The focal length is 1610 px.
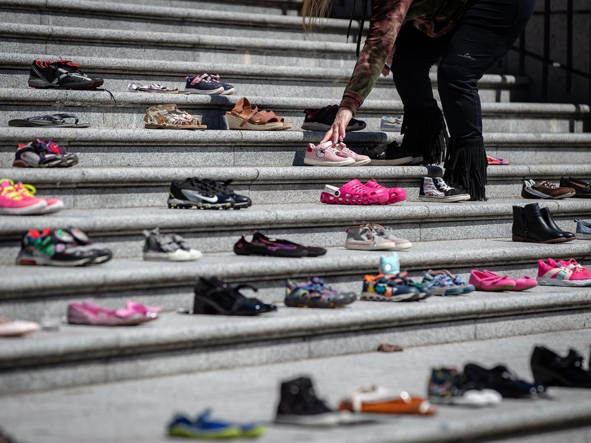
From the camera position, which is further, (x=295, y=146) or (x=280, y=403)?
(x=295, y=146)

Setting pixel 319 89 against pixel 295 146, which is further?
pixel 319 89

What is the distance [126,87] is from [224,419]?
5.61 meters

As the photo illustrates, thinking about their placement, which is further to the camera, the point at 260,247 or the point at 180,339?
the point at 260,247

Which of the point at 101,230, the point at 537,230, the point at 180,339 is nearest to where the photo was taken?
the point at 180,339

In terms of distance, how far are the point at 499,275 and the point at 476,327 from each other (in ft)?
3.58

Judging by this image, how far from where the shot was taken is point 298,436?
5.11 meters

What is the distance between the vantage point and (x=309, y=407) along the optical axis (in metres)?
5.40

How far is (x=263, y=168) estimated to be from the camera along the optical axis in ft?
30.5

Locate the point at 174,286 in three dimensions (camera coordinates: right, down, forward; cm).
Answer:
(-54, 29, 719)

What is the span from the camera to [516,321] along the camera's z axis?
8227 mm

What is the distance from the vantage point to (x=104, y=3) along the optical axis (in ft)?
39.3

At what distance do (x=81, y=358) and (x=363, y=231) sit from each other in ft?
9.02

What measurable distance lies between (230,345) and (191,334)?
32 centimetres

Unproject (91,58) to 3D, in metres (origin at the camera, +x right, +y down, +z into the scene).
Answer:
(-1.34, -1.07, 10.55)

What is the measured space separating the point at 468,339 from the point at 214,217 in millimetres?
1400

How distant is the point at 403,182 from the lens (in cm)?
1027

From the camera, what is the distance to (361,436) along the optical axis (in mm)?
5133

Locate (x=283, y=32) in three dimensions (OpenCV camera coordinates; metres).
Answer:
(-0.10, -1.61, 13.61)

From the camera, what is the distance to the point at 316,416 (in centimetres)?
534

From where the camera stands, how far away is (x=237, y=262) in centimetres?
748

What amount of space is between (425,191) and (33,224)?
3.44 metres

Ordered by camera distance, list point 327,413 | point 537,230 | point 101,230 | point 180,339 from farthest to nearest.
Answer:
point 537,230 > point 101,230 > point 180,339 > point 327,413
